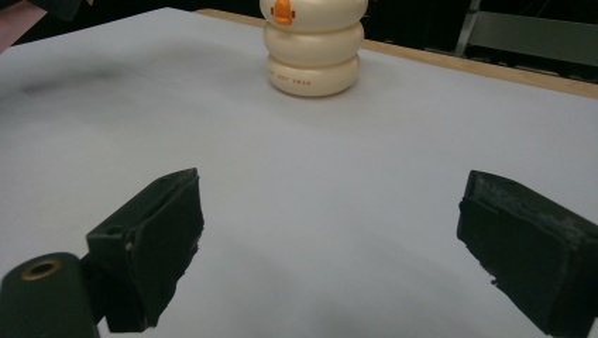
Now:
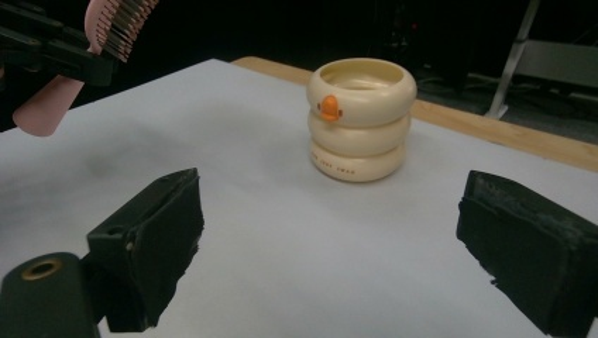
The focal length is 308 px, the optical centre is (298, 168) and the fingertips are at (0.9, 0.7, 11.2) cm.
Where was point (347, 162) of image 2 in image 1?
[303, 74]
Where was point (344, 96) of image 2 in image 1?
out of view
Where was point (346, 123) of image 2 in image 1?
[300, 27]
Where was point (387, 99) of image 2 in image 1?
[338, 1]
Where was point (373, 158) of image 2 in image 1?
[328, 69]
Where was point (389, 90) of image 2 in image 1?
out of view
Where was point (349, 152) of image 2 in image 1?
[304, 62]
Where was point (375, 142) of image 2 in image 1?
[330, 51]
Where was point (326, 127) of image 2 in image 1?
[281, 36]
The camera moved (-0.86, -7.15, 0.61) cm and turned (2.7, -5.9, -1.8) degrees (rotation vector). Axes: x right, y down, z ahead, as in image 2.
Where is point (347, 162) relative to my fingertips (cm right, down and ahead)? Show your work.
In image 1: (303, 74)
Lens distortion: small
With the camera's turn undone = (303, 74) rotated by (-2.7, 5.9, 1.8) degrees = (337, 90)
Parallax in y = 90 − 162 = -72 px
Pixels from centre = 90 − 168 = -78 px
Depth = (focal length × move down − pixels from centre × move ahead) ÷ parallax = (308 × (-7.15) − (-78) × 0.61) ÷ (-72) = (-2202.2 − (-47.58)) ÷ (-72) = -2154.62 ÷ (-72) = 29.9 cm
Right of the camera = (x − centre x) × depth ÷ focal length = (347 − 298) × 29.9 ÷ 308 = 4.8 cm
Down from the camera = (y − centre y) × depth ÷ focal length = (162 − 168) × 29.9 ÷ 308 = -0.6 cm
From the fingertips = (right, down, depth) − fingertips = (4.8, -0.6, 29.9) − (0.9, 0.7, 11.2) = (3.9, -1.3, 18.7) cm
Would the fingertips close on that exact spot? no
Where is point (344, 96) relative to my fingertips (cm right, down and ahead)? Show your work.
In image 1: out of view, so can't triangulate
Depth ≈ 25.7 cm
Right of the camera = (x − centre x) × depth ÷ focal length = (344 − 298) × 25.7 ÷ 308 = 3.8 cm
Down from the camera = (y − centre y) × depth ÷ focal length = (96 − 168) × 25.7 ÷ 308 = -6.0 cm
From the fingertips = (right, down, depth) − fingertips = (3.8, -6.0, 25.7) − (0.9, 0.7, 11.2) = (2.9, -6.7, 14.5) cm
Would the fingertips close on that exact spot? no
